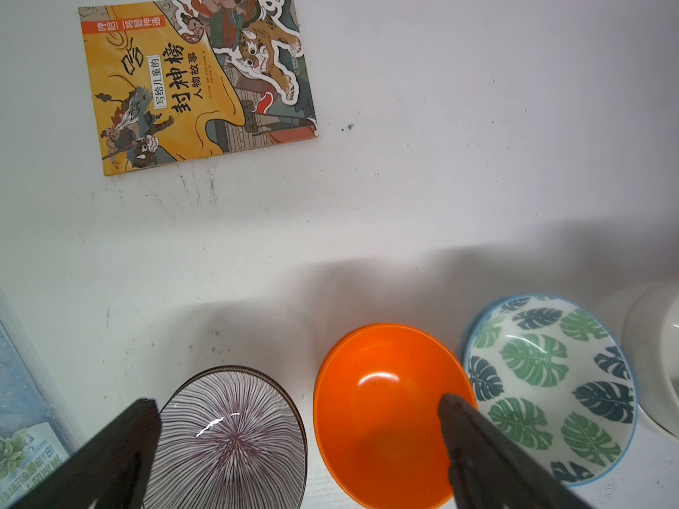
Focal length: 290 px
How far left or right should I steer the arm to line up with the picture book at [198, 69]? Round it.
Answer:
left: 11 centimeters
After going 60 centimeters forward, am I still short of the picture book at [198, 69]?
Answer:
nope
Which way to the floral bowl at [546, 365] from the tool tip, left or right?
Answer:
right
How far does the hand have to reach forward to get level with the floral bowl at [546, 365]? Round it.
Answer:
12 centimeters
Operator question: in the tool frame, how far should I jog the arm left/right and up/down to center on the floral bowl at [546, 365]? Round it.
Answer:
right: 21 centimeters and down: 11 centimeters
